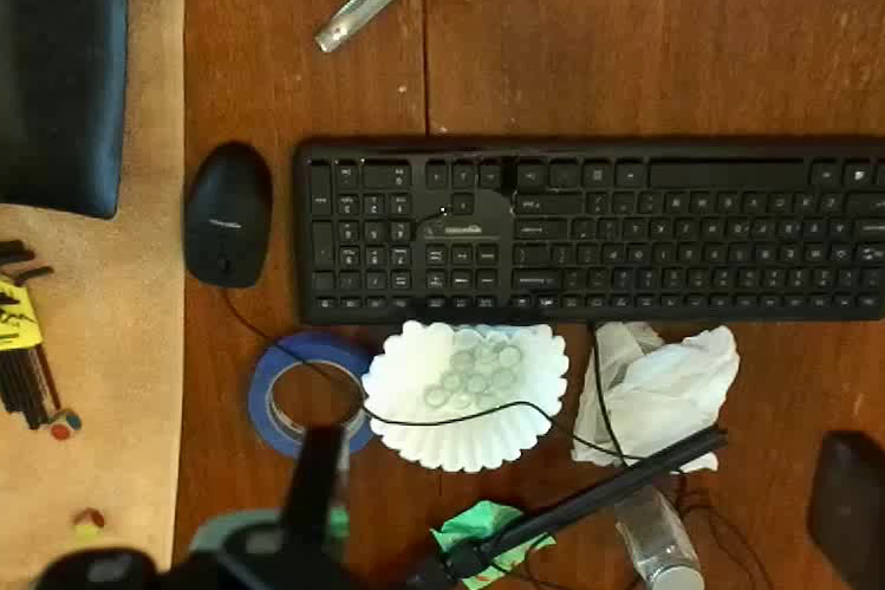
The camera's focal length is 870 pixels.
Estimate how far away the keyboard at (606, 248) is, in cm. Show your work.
Actual span ≈ 13.4 cm
Opposite edges: (606, 140), (607, 319)
Apparent span = sqrt((607 - 606)^2 + (319 - 140)^2) = 179 px
Distance = focal length * actual span / apparent span = 870 * 13.4 / 179 = 65.1 cm
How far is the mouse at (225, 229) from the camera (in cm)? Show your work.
Actual span ≈ 10.5 cm
Opposite edges: (221, 286), (233, 143)
Apparent span = sqrt((233 - 221)^2 + (286 - 143)^2) = 144 px
Distance = focal length * actual span / apparent span = 870 * 10.5 / 144 = 63.4 cm
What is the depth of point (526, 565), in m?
0.806
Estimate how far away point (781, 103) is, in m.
0.614
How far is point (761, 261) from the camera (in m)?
0.647
